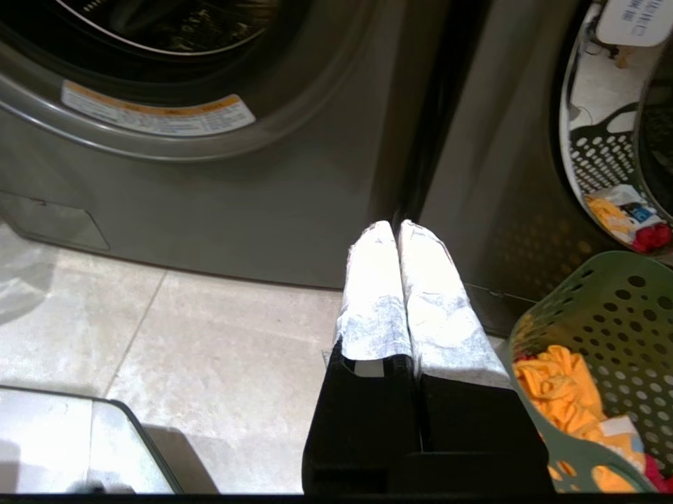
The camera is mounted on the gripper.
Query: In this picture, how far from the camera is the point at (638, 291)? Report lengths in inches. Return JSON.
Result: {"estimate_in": 22.2}
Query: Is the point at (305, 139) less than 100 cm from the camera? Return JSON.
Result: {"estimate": true}
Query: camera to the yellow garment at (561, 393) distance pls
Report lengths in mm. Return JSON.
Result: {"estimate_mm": 624}
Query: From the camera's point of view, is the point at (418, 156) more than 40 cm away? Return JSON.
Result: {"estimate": true}
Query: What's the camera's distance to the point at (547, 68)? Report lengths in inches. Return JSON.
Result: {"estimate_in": 15.4}
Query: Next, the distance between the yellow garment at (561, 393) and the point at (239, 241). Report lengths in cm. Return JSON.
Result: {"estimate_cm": 53.1}
